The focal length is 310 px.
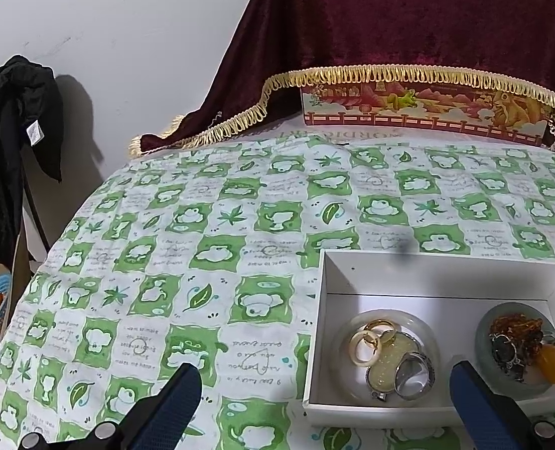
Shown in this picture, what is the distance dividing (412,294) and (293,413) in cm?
11.3

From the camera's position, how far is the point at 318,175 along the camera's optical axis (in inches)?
12.93

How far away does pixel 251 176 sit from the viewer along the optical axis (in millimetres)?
352

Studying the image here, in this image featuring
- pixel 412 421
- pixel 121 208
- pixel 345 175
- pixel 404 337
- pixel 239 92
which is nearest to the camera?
pixel 412 421

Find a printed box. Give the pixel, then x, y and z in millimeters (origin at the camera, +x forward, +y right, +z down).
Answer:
(426, 114), at (405, 213, -176)

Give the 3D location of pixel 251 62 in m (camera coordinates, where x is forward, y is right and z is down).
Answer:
(0.398, -0.045, -0.233)

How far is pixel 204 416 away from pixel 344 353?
96mm

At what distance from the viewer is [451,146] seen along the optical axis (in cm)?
35.3

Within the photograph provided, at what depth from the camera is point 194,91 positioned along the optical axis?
0.69 meters

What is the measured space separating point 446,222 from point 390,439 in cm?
18.9

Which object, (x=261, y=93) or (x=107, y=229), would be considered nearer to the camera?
(x=107, y=229)

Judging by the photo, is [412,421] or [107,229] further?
[107,229]

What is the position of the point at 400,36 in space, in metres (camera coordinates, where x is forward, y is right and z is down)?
(0.334, 0.147, -0.261)

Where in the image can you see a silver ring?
[413, 377]

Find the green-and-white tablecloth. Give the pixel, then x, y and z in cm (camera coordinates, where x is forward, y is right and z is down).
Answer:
(205,289), at (23.2, -5.7, 4.8)

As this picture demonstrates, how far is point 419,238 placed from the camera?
0.773 feet

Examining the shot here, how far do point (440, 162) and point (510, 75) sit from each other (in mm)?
204

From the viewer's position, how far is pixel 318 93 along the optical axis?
0.43 m

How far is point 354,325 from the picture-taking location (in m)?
0.18

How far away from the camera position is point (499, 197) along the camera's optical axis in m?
0.27
